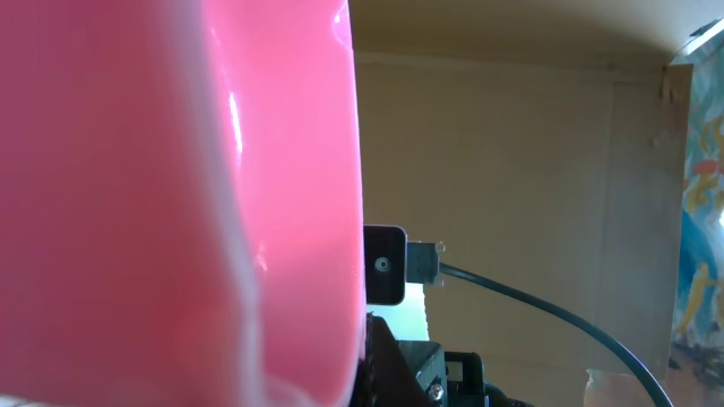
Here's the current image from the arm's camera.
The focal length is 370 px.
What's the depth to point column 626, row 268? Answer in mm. 711 mm, roughly.
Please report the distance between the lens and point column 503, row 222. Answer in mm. That's 766 mm.
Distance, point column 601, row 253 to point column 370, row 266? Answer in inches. Best guess: 28.2 in.
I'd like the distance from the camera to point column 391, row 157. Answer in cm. Roughly 83.0 cm.
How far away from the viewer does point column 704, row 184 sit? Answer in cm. Close to 234.9 cm.
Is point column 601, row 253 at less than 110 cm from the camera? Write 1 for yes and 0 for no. 1
